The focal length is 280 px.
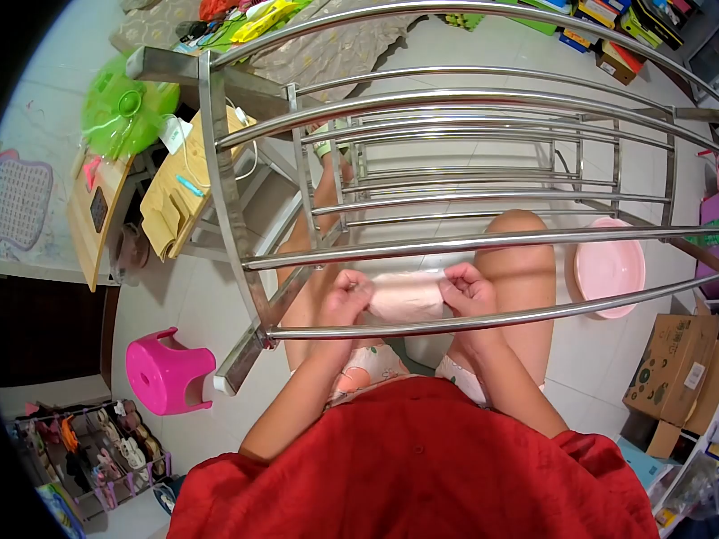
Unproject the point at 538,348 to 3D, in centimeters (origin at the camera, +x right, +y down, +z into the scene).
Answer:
(24.1, 11.1, 31.0)

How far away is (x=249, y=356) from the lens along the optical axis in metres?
0.198

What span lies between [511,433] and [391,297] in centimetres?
20.9

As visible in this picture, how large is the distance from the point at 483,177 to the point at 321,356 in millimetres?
610

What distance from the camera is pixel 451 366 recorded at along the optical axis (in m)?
0.393

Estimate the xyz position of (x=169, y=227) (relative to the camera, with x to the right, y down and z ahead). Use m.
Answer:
(-0.407, -0.087, 0.480)

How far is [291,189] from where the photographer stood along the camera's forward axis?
0.866m

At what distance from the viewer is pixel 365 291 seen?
0.323 meters

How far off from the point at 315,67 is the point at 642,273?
4.123 feet

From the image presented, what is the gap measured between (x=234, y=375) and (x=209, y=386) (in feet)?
3.490

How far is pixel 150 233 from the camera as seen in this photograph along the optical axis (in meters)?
0.490

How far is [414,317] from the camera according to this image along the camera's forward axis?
0.339 m

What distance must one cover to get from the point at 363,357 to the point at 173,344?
39.10 inches

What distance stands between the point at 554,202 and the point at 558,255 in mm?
182

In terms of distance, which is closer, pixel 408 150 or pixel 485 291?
pixel 485 291

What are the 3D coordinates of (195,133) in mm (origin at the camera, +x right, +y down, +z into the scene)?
(-403, -317, 515)

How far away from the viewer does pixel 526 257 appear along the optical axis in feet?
1.014

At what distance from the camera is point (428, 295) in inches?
12.87

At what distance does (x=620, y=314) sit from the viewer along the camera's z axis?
61.7 centimetres
